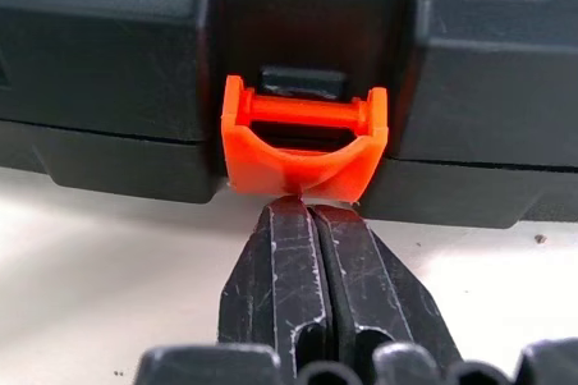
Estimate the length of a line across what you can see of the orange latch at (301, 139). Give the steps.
Physical span ~ 2.5 cm
Edges: (221, 133), (386, 146)
Span in the image = sqrt((386 - 221)**2 + (146 - 133)**2) = 166 px
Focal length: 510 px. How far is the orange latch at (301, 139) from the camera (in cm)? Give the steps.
Distance from the camera = focal length * physical span / span in the image = 510 * 2.5 / 166 = 7.7 cm
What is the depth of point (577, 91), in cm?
7.5
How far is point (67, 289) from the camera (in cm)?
10.6
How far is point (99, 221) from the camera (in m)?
0.113
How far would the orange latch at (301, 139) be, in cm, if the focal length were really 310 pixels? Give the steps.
Distance from the camera = focal length * physical span / span in the image = 310 * 2.5 / 166 = 4.7 cm
